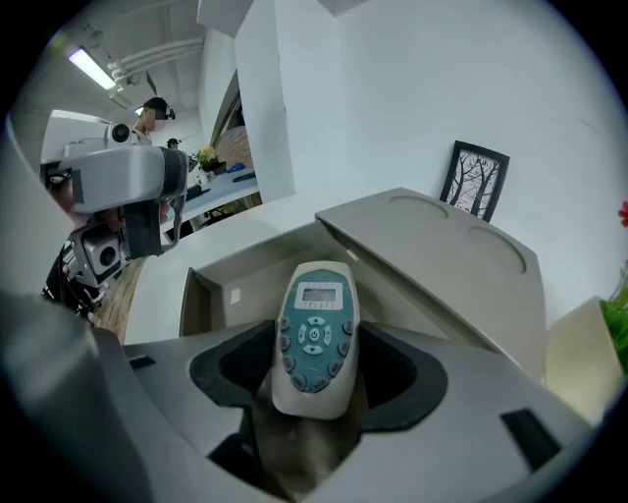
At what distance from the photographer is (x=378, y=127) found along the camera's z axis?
0.303 m

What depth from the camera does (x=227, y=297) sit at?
0.146 metres

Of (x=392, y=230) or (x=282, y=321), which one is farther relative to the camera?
(x=392, y=230)

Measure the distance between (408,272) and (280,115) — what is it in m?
0.442

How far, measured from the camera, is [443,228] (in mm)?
133

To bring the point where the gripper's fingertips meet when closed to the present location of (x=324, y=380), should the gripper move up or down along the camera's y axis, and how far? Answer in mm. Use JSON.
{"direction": "down", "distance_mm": 20}

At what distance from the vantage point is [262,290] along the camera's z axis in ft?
0.496

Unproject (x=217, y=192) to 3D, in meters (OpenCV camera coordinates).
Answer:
(-0.586, -0.341, 0.745)

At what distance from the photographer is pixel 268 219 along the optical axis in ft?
0.951

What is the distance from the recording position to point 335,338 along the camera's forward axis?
3.20 inches

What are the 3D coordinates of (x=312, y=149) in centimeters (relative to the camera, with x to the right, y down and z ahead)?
(-1.1, -27.7, 36.3)

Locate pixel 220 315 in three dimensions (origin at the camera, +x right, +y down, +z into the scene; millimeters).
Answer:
(-100, 68, 130)

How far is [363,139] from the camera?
1.158ft

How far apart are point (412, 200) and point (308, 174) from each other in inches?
11.84

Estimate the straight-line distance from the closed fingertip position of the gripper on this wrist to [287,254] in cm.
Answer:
8.7

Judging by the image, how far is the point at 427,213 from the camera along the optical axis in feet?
0.519

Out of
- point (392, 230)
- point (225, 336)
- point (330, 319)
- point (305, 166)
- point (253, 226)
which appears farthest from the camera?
point (305, 166)

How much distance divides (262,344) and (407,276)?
10.5cm

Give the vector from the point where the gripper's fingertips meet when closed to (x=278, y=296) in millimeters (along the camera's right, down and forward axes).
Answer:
(-32, -6, 39)

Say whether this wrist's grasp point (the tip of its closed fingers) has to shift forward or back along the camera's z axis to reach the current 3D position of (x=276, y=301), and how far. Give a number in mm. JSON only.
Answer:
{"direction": "forward", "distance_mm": 35}

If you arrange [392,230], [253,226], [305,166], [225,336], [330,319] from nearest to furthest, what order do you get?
[225,336] < [330,319] < [392,230] < [253,226] < [305,166]

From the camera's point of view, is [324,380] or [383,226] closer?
[324,380]

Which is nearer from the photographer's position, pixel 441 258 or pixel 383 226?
pixel 441 258

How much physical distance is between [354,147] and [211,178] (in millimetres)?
1437

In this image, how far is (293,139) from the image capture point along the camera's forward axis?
0.322 meters

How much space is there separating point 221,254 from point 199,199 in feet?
2.499

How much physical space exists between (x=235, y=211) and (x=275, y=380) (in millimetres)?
2426
